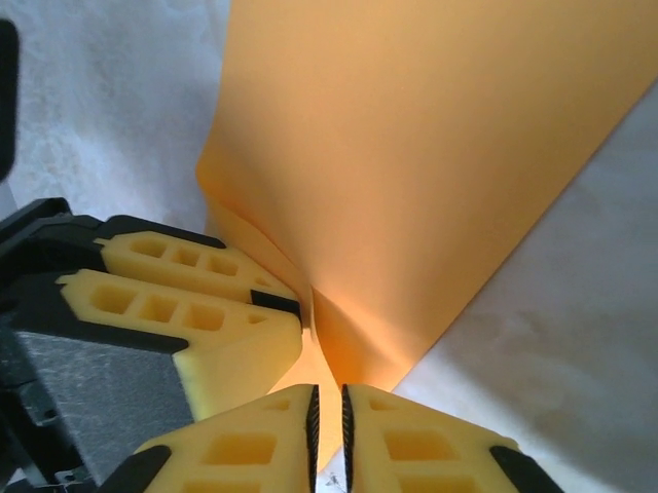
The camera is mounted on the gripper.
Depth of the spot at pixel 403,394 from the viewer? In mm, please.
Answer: ~112mm.
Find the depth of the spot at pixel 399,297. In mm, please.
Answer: ~102mm.
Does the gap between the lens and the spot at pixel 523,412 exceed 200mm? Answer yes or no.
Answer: No.
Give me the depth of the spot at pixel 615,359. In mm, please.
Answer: ~70mm.
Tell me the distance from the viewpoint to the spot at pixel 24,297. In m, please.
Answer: ~0.097m.
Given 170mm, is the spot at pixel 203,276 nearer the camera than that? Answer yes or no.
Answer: Yes.
